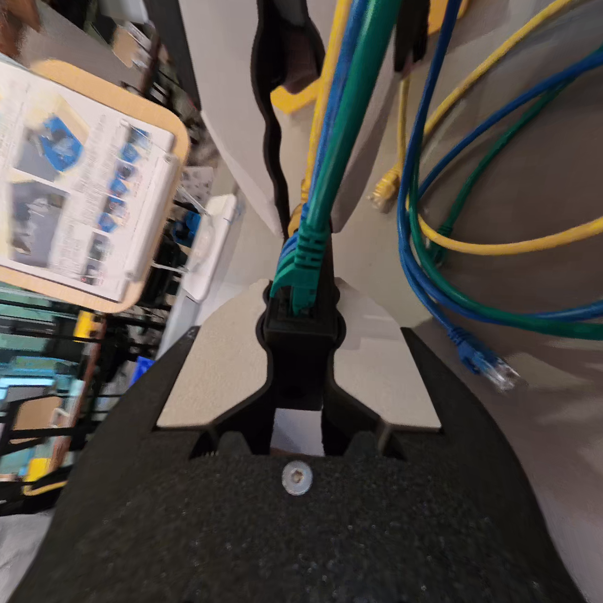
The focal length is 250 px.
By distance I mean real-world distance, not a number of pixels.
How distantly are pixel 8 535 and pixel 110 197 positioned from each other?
100.8cm

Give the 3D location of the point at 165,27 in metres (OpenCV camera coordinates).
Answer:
(-0.046, -0.092, 0.085)

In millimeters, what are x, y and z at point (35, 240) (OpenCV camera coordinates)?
(-408, -93, 388)

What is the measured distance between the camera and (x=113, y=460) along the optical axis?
0.180 ft

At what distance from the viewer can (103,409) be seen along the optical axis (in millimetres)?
3755

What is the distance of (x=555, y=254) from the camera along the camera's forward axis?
0.139m

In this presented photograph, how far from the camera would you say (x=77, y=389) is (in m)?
2.008

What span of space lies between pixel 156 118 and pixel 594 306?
21.37 inches

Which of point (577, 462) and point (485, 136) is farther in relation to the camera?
point (485, 136)

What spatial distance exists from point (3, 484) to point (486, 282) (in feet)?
4.887

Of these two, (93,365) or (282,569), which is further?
(93,365)

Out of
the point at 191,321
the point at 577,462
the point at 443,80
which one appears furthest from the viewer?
the point at 191,321

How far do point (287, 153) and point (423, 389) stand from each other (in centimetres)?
41.2

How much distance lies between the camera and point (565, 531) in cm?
11.4

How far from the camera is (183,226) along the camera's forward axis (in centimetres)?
224.0

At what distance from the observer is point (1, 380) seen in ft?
13.638

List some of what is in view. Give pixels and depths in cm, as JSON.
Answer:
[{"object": "printed instruction sheet", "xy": [81, 195], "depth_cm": 39.0}]

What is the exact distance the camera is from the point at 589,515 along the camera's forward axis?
0.363 feet
